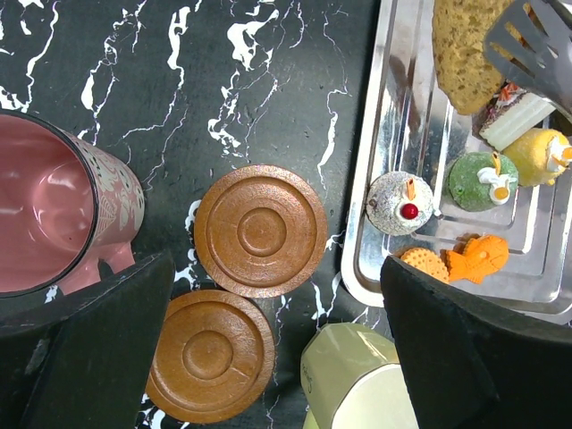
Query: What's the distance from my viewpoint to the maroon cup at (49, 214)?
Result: Approximately 25.9 cm
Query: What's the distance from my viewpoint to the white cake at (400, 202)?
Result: Approximately 28.1 cm
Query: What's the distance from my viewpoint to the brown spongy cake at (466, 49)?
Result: Approximately 25.3 cm
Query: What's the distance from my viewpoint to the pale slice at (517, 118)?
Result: Approximately 30.9 cm
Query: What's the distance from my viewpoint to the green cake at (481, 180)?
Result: Approximately 29.4 cm
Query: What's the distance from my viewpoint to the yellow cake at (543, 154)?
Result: Approximately 30.8 cm
